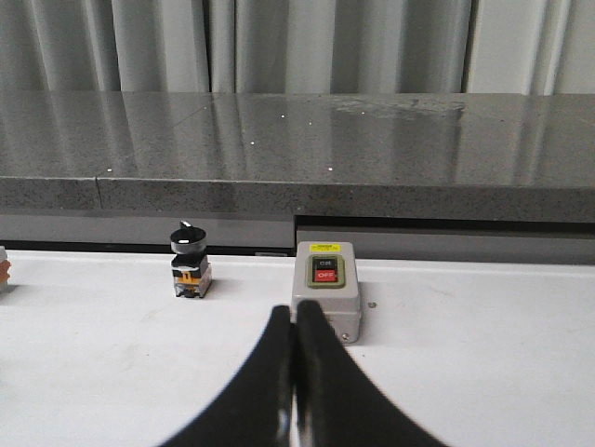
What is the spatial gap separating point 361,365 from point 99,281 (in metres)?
0.295

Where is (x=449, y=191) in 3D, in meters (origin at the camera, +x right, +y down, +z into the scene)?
(0.163, -0.022, 0.483)

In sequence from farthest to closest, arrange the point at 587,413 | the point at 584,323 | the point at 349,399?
the point at 584,323
the point at 587,413
the point at 349,399

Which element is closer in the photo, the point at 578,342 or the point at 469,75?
the point at 578,342

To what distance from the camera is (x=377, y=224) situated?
522mm

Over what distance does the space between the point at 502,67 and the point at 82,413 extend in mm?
1046

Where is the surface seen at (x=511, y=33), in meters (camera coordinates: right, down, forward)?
(0.472, -0.387, 1.003)

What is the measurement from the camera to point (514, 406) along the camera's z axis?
333mm

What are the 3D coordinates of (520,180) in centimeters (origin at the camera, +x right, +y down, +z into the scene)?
(24.4, -3.5, 49.9)

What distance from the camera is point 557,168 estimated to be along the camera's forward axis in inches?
21.12

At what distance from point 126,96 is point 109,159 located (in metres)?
0.507

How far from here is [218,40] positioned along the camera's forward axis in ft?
3.445

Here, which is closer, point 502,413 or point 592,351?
point 502,413

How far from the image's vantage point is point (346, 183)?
494 millimetres

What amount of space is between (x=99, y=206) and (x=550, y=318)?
1.571 feet

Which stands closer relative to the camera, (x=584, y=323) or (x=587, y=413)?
(x=587, y=413)

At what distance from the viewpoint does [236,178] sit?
0.513 metres

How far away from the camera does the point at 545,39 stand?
3.271 ft

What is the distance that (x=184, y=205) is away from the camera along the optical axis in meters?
0.516

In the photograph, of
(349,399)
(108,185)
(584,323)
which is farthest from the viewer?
(108,185)

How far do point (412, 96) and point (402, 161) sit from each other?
1.617 ft

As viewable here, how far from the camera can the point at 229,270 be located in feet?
1.682

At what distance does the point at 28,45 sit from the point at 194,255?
98.6 cm
